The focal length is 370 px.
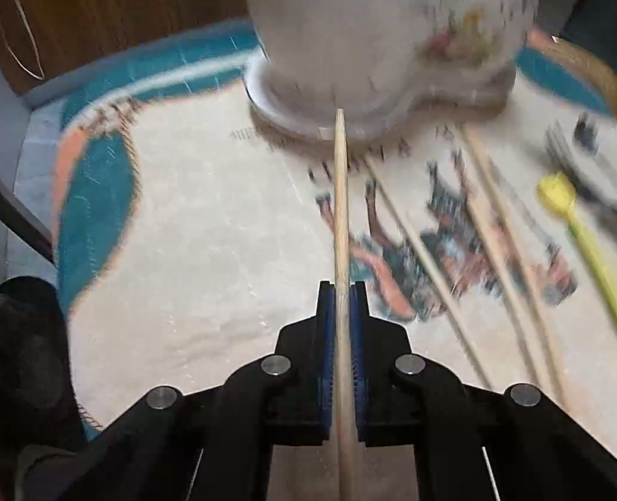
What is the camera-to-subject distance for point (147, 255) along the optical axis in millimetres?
169

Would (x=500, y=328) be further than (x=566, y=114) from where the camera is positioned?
No

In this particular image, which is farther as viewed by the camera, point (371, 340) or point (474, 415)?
point (371, 340)

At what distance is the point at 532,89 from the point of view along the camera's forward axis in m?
0.229

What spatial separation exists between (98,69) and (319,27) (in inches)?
43.78

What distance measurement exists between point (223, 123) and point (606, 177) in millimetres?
265

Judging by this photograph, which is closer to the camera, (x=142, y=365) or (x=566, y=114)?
(x=142, y=365)

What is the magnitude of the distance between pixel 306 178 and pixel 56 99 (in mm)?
1192

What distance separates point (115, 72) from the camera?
211 mm

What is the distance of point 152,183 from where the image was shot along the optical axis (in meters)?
0.184

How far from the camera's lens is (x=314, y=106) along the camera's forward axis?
0.584 ft

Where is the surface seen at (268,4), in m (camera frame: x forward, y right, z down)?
(0.125, -0.019, -0.099)

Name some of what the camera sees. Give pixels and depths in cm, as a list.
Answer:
- yellow plastic utensil (591, 260): 16.6 cm

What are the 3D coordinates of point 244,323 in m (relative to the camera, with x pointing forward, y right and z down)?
(0.157, -0.028, 0.032)

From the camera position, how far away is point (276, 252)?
6.76 inches

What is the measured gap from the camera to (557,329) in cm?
15.4

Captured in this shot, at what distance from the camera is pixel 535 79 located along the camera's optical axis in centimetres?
23.4

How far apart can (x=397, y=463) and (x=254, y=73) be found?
0.701ft
